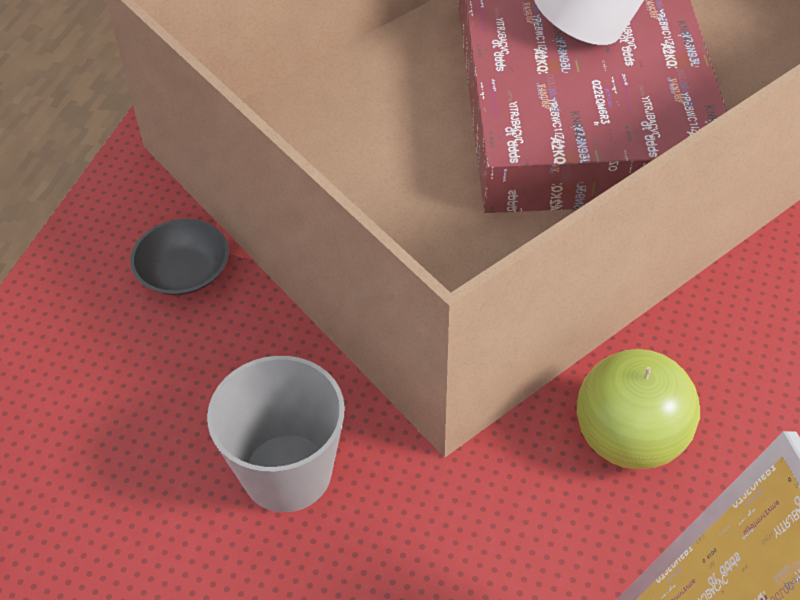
The distance from the camera to the cup at pixel (278, 429) is 79 centimetres.
By my estimate, the bowl at pixel (179, 256) is 90 centimetres from the camera.
The z-distance from the camera to point (232, 513) is 76 centimetres.
The depth of point (744, 47) is 105 centimetres.
